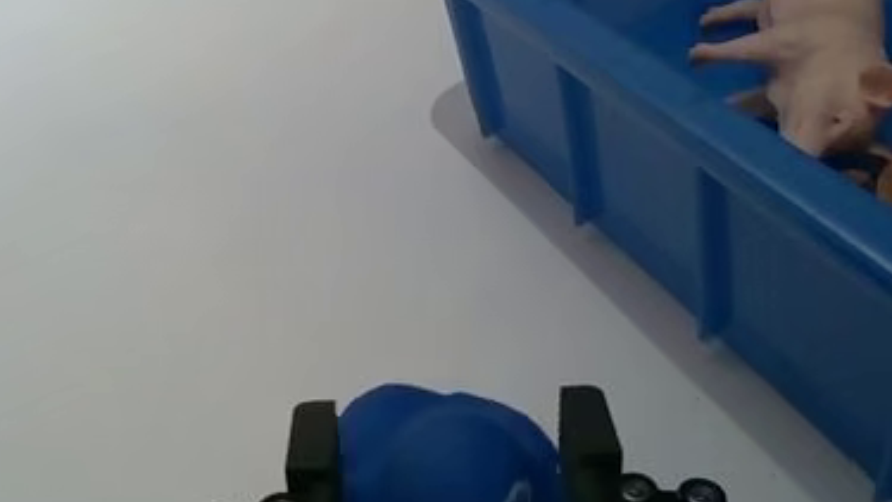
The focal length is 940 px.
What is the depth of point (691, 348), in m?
0.201
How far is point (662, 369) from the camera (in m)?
0.198
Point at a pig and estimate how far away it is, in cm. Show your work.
Position in the image: (819, 41)
Edges: (690, 60), (881, 30)
Span in the image = sqrt((881 - 690)^2 + (60 - 30)^2) = 193 px
Real span: about 4.5 cm
Distance = focal length * real span / span in the image = 940 * 4.5 / 193 = 21.9 cm
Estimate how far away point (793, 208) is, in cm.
13.8
